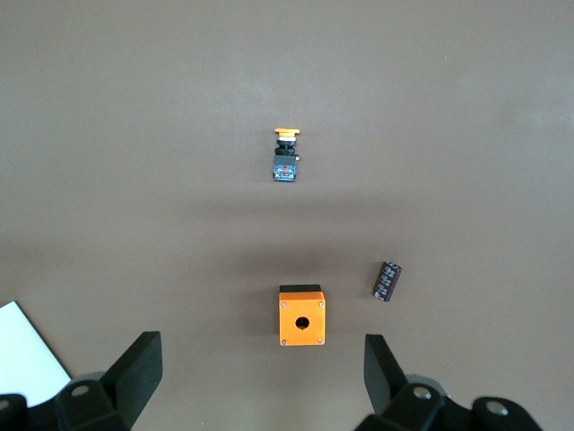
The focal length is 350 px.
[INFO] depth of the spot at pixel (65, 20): 50.8 cm
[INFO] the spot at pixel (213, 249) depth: 58.4 cm
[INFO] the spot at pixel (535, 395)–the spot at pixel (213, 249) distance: 67.0 cm
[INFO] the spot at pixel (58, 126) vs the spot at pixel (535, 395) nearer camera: The spot at pixel (58, 126)
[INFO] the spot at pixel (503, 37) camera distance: 52.8 cm
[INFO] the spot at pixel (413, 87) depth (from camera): 54.0 cm
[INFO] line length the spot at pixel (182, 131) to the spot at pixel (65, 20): 22.8 cm
